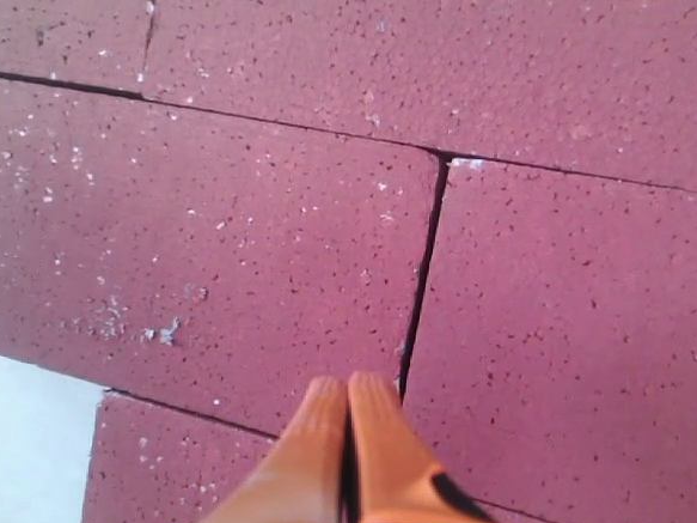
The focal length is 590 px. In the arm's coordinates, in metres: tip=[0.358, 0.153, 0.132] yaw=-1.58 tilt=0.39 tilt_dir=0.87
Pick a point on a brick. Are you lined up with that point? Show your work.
Brick: pixel (574, 365)
Where the gripper would land: (428, 321)
Offset right in the picture ~ 0.051 m
Offset up in the picture ~ -0.012 m
Picture right, in the arm's axes = (cos(yaw), sin(yaw)) = (cos(-1.58), sin(-1.58)) = (-0.009, -1.000)
Picture up, in the arm's axes = (-sin(yaw), cos(yaw)) = (1.000, -0.009)
Move = offset right * picture right + offset up * picture up = 0.051 * (-0.009, -1.000) + (-0.012) * (1.000, -0.009) = (-0.012, -0.051) m
Goal = tip + move = (0.358, 0.153) + (-0.012, -0.051) = (0.346, 0.102) m
Length of the move = sqrt((-0.012)**2 + (-0.051)**2) = 0.052 m
Lined up (within 0.02 m)? 0.052 >= 0.02, so no
